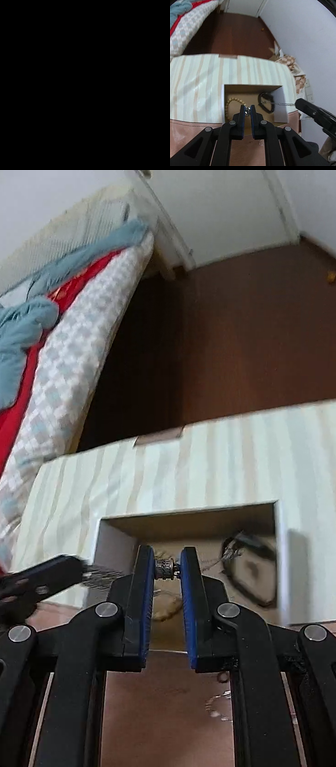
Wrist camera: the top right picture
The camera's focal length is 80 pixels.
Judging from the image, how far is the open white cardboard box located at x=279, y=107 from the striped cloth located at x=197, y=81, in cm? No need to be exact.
27 centimetres.
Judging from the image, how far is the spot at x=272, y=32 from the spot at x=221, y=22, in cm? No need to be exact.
96 centimetres.
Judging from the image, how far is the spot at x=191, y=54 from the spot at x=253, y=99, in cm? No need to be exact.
87 centimetres.
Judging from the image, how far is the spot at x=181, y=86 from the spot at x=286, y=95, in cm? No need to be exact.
40 centimetres.
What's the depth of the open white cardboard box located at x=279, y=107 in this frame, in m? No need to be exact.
0.23 metres.
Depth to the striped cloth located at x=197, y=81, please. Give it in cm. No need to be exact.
20 centimetres.
